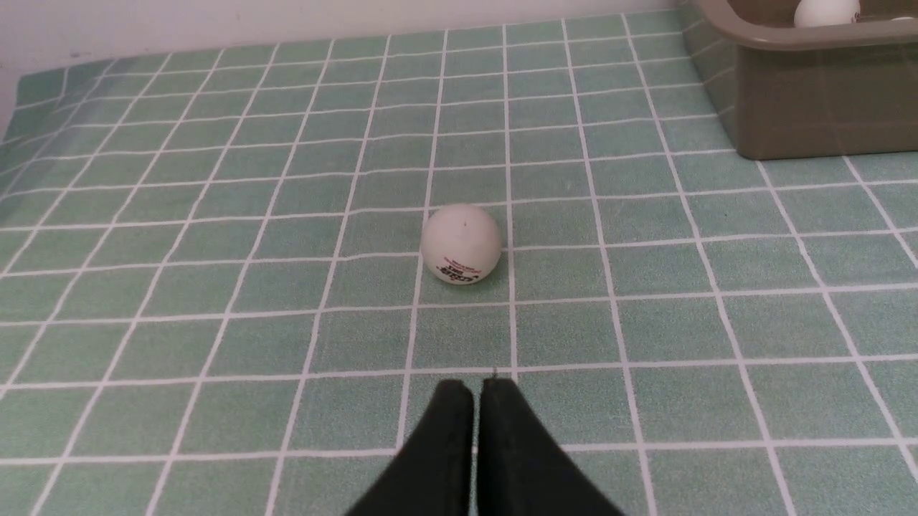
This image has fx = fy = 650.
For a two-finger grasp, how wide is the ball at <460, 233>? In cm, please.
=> Close to 4.0 centimeters.
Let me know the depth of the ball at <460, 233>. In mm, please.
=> The depth is 308 millimeters.
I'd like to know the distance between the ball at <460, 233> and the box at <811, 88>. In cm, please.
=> approx 20.5 centimeters
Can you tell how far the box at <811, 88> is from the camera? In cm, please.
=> I'd estimate 34.5 centimeters.
